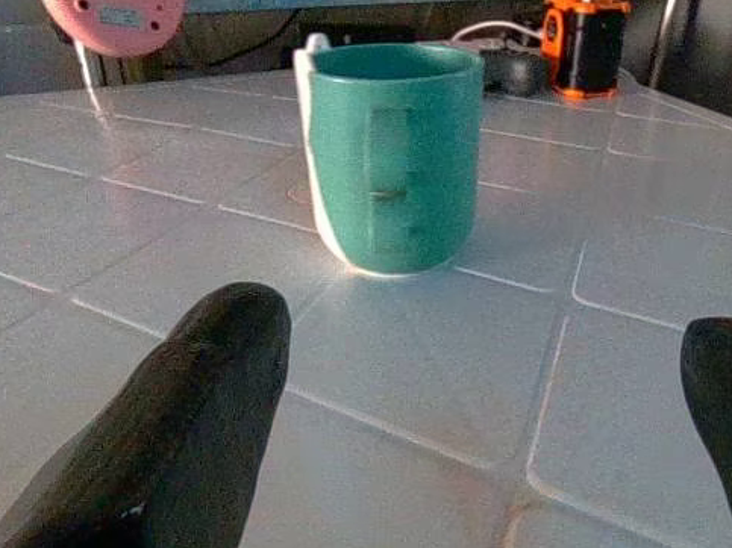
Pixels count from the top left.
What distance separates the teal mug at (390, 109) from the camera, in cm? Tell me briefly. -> The teal mug at (390, 109) sits 24.1 centimetres from the camera.
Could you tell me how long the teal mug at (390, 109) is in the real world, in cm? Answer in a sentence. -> Based on the photo, the length of the teal mug at (390, 109) is estimated at 11.3 centimetres.
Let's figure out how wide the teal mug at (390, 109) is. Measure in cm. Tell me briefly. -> The teal mug at (390, 109) has a width of 7.5 centimetres.
